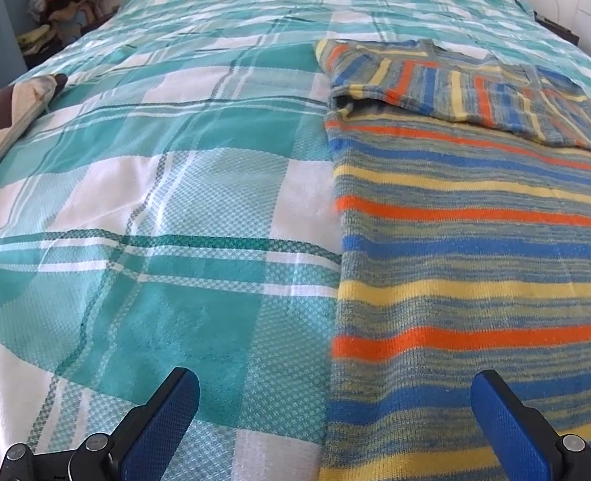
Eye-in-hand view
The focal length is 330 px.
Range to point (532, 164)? ~20.1 centimetres
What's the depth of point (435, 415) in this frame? ~10.1 centimetres
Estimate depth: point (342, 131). ~22.0 centimetres
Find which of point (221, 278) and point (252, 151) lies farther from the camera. Point (252, 151)
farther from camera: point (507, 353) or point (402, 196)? Point (402, 196)
